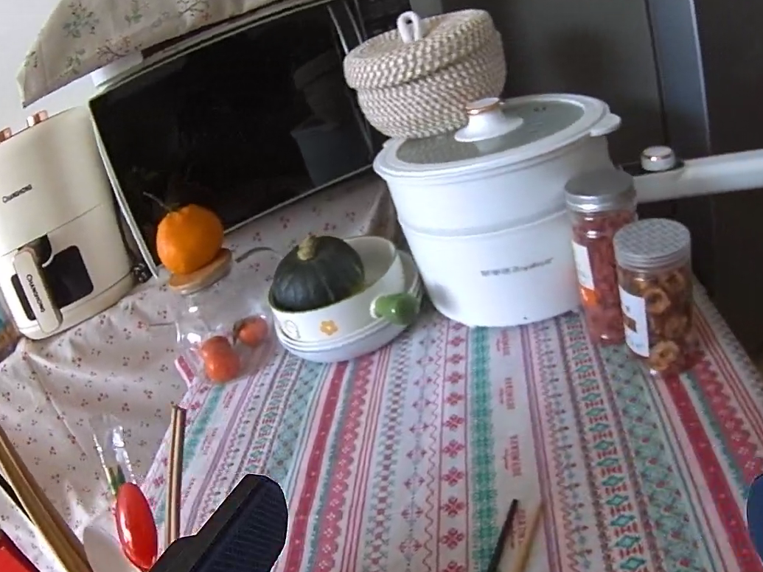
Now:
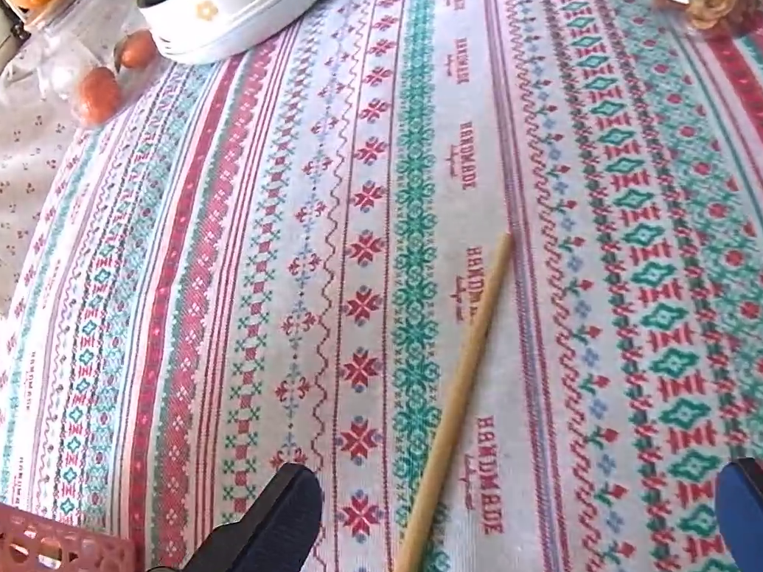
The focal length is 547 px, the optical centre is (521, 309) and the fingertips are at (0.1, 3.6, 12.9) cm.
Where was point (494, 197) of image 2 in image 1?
[532, 481]
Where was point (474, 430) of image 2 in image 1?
out of view
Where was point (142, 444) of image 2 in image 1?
out of view
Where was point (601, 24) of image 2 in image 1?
[597, 370]
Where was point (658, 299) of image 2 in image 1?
[624, 533]
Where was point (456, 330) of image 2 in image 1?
[510, 552]
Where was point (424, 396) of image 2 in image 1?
out of view
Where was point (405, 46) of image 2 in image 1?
[471, 379]
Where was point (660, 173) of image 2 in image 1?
[628, 466]
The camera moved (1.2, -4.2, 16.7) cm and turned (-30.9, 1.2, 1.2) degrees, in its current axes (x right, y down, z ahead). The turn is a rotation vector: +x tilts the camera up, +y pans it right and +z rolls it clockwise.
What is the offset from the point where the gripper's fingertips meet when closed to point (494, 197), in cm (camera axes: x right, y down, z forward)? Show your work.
Match in image 1: (532, 481)
Lens distortion: too large to triangulate
Depth ≈ 23.1 cm
Right of the camera = (x − centre x) × depth ÷ focal length = (494 − 521) × 23.1 ÷ 547 = -1.1 cm
Down from the camera = (y − centre y) × depth ÷ focal length = (197 − 309) × 23.1 ÷ 547 = -4.7 cm
Offset = (right, down, depth) − fingertips = (-1.1, -4.7, 23.1) − (0.1, 3.6, 12.9) = (-1.2, -8.3, 10.2) cm
If I closed now, would that point be between the fingertips? no
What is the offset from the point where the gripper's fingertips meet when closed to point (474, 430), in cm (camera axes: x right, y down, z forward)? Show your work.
Match in image 1: out of view, so can't triangulate
Depth ≈ 18.6 cm
Right of the camera = (x − centre x) × depth ÷ focal length = (474 − 521) × 18.6 ÷ 547 = -1.6 cm
Down from the camera = (y − centre y) × depth ÷ focal length = (430 − 309) × 18.6 ÷ 547 = 4.1 cm
Offset = (right, down, depth) − fingertips = (-1.6, 4.1, 18.6) − (0.1, 3.6, 12.9) = (-1.7, 0.5, 5.7) cm
If I closed now, would that point be between the fingertips? no
